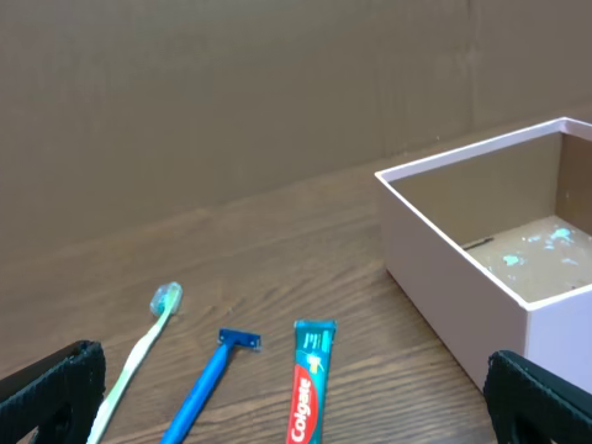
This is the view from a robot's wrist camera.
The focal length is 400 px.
- How far does the box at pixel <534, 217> lie from the point of view of this shot? Use cm. Leave out the unit.
= 40.3
- Horizontal alignment with the teal toothpaste tube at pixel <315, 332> requires moving which way, left or right?
= right
- In this image, how far are the gripper's fingertips from the toothbrush at pixel <164, 302>? Use cm. Leave out the unit.
= 34.4
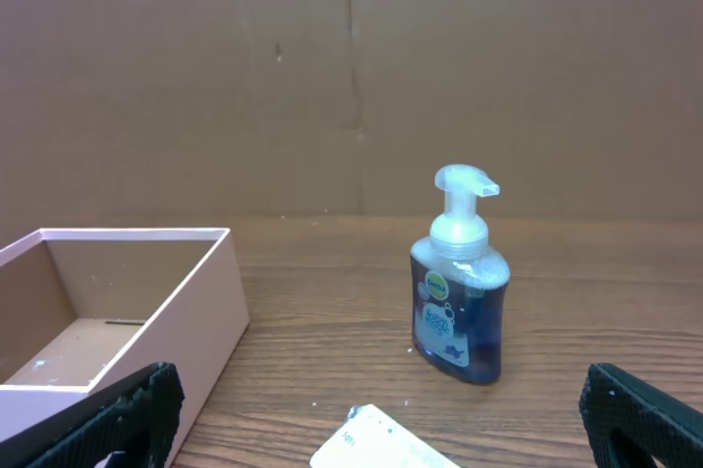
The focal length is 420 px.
- How far does the bottle lie from the point of view of this shot? Use cm. Leave out the unit.
= 30.2
- Horizontal alignment with the box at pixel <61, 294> requires moving which way, left or right?
= left
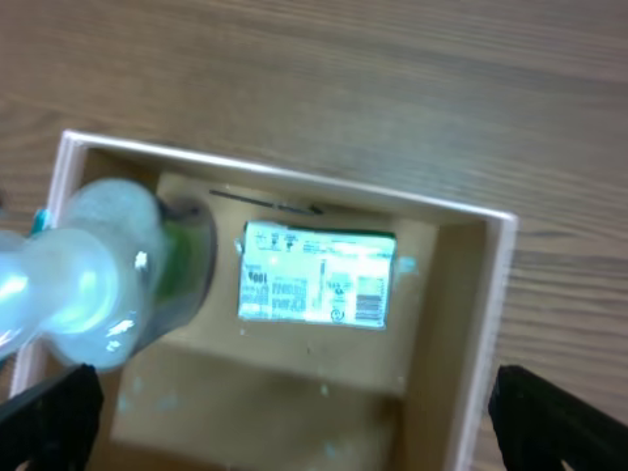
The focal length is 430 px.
- How far does the box at pixel <245, 394> lie from the point of view of this shot? Use cm. Leave out the unit.
= 27.5
- Horizontal alignment with the box at pixel <245, 394> requires moving which way, left or right?
= left
